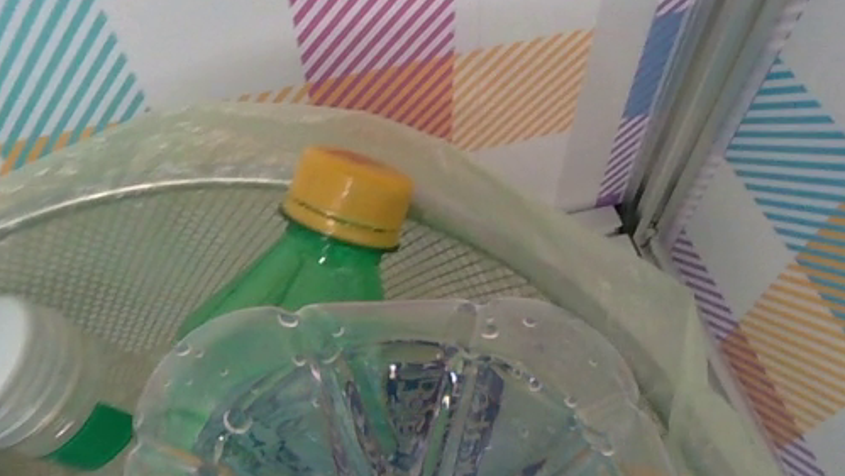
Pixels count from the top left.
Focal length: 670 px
1. how wide the yellow cap at [344, 195] is? Reply in plain English.
I'd put it at 2.9 cm.
